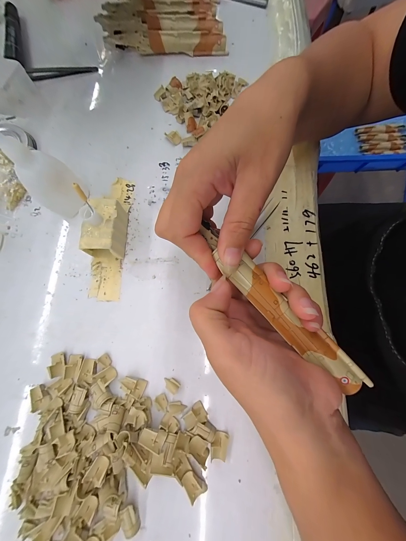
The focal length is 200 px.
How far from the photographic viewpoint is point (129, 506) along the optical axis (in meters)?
0.155

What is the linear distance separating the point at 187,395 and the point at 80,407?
9.1 centimetres

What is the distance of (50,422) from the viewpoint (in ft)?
0.556

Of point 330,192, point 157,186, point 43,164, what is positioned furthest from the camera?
point 330,192

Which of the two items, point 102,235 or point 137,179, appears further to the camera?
point 137,179

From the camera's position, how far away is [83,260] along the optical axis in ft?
0.701

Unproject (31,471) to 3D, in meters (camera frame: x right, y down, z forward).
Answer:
(-0.137, 0.161, 0.161)

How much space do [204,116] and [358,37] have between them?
6.15 inches

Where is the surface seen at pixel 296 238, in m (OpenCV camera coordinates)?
(0.100, -0.034, 0.215)

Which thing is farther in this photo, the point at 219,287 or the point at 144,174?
the point at 144,174

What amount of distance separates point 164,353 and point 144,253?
0.103 meters

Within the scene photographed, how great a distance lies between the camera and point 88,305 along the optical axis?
0.202 m

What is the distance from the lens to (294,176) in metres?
0.231

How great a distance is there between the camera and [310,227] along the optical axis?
218mm

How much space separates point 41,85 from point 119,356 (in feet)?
1.220

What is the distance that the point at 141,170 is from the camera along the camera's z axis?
24.2 cm

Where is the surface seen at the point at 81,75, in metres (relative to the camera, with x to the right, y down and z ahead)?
(-0.167, -0.270, 0.279)

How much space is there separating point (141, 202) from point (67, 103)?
18.8 cm

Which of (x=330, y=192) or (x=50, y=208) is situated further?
(x=330, y=192)

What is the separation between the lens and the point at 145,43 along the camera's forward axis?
0.904ft

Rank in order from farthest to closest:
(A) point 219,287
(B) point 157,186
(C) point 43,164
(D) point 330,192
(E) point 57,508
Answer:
1. (D) point 330,192
2. (B) point 157,186
3. (C) point 43,164
4. (E) point 57,508
5. (A) point 219,287

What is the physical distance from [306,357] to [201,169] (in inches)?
5.09

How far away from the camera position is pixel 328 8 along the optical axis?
35.64 inches
